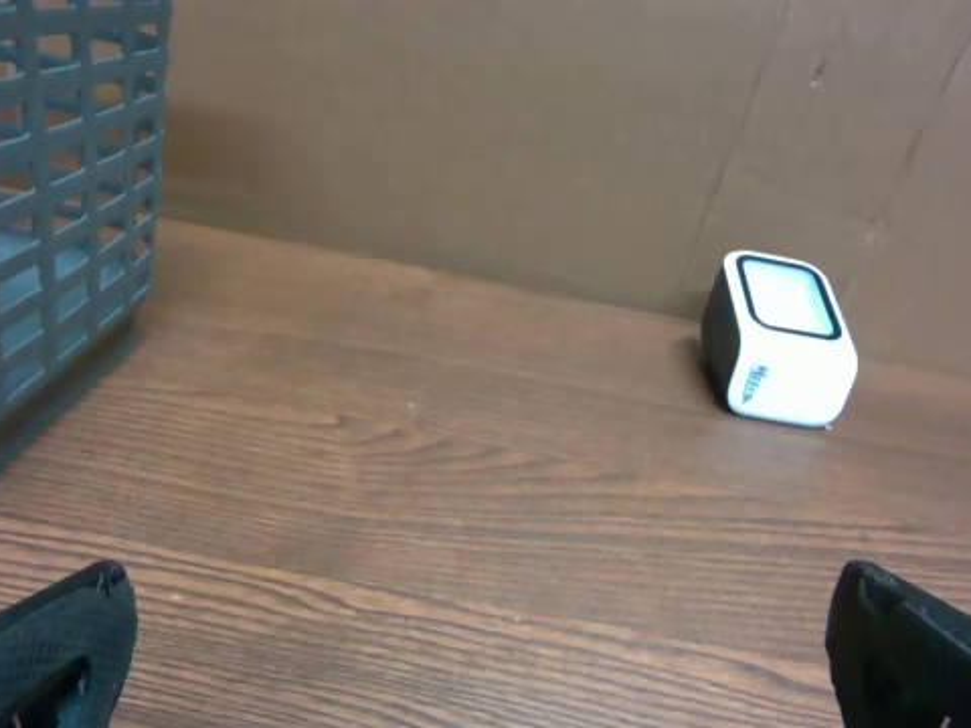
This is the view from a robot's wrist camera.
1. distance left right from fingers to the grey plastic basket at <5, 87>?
Left: 0.172m.
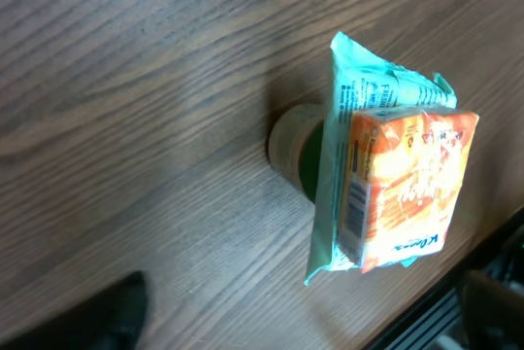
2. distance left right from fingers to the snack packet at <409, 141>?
Right: 0.046m.
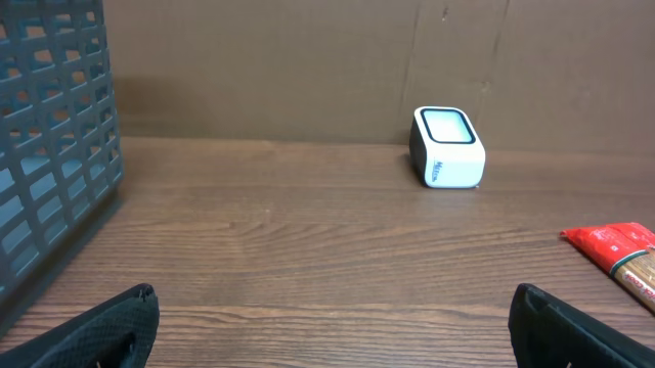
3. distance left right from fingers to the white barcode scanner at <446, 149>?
Right: 0.168m.
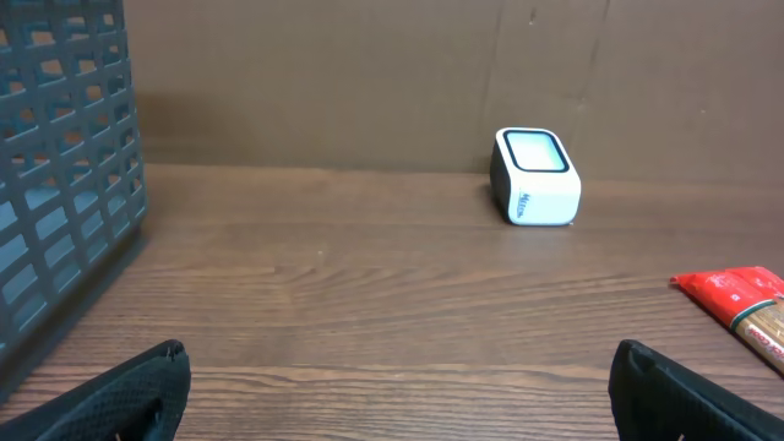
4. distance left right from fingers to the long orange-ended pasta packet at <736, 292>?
Right: 0.309m.
